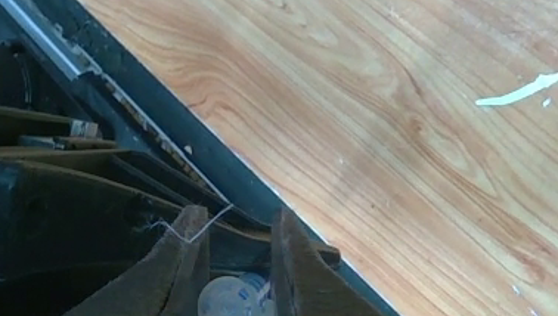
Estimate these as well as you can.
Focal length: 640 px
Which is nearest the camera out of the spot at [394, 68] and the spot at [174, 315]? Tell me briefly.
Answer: Going with the spot at [174, 315].
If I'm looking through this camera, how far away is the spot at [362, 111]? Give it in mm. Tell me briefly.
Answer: Estimated at 283 millimetres.
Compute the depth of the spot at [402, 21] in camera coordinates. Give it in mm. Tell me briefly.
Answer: Roughly 266 millimetres.
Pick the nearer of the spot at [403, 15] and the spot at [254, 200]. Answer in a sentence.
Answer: The spot at [403, 15] sits closer.
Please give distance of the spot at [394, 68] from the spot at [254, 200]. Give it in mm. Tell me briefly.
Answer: Best guess: 107 millimetres.
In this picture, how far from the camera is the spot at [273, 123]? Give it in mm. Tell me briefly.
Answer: About 315 millimetres from the camera.
